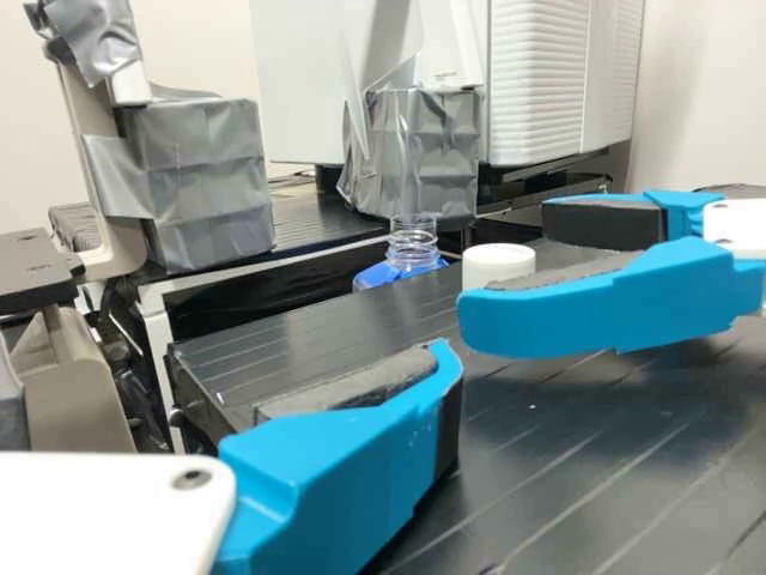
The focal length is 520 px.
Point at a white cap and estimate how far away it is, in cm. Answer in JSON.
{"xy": [491, 262], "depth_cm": 27.6}
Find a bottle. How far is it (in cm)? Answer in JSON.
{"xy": [413, 256], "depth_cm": 37.1}
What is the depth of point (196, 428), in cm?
23.9
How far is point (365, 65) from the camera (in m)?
0.57
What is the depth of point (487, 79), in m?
0.51
